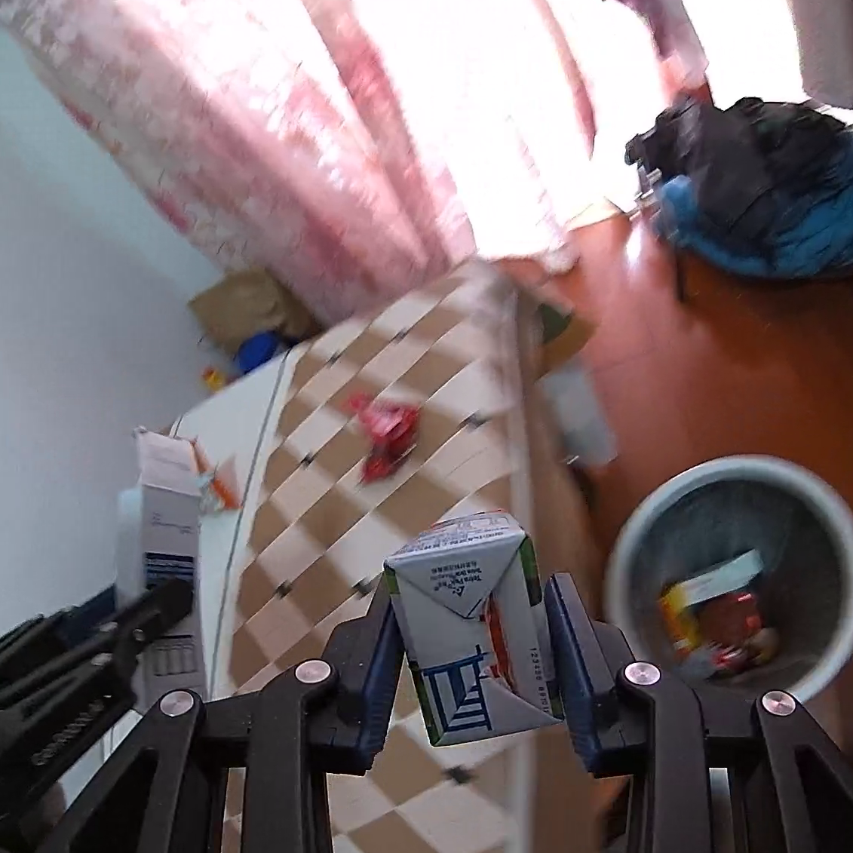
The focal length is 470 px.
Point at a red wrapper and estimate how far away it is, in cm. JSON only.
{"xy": [391, 436], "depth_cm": 33.6}
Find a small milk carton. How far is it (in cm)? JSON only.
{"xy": [472, 633], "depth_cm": 9.4}
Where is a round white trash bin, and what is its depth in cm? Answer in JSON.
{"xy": [848, 557], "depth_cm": 32.0}
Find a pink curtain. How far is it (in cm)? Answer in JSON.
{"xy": [329, 141], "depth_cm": 73.3}
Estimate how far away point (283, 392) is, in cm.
47.8
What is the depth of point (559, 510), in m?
0.332
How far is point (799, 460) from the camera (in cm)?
62.1
